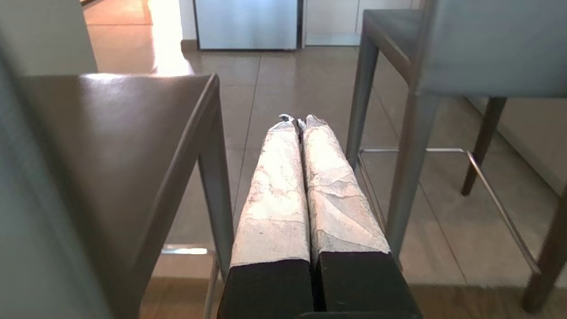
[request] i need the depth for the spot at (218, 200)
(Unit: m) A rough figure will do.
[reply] 0.7
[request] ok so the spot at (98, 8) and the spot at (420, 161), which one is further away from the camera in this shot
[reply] spot at (98, 8)
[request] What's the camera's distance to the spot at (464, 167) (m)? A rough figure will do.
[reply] 1.4
